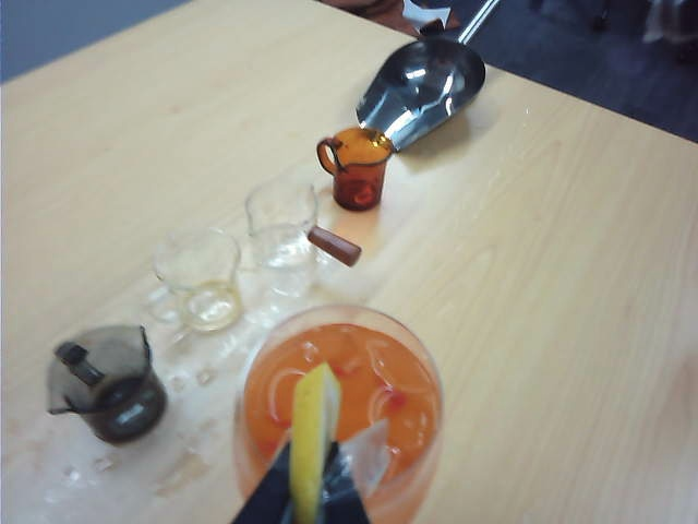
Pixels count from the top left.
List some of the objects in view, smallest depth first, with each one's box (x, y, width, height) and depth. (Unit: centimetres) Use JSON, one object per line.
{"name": "glass of orange drink", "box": [233, 305, 210, 219], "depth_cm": 17.9}
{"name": "amber glass pitcher", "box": [316, 128, 78, 83], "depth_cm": 46.9}
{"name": "metal ice scoop", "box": [357, 0, 143, 151], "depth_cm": 60.9}

